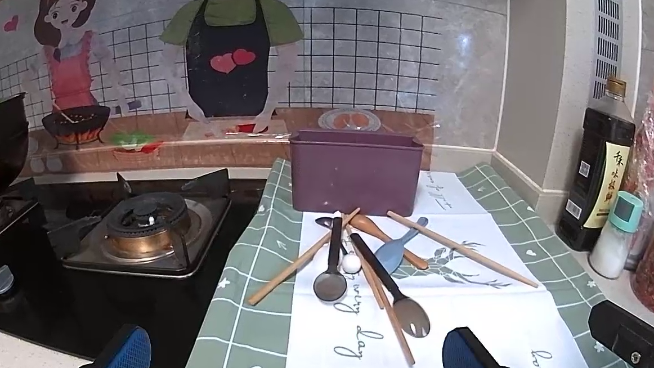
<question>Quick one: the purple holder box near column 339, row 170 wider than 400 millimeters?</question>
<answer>No.</answer>
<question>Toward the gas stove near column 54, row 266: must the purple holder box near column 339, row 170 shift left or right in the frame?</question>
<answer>left</answer>
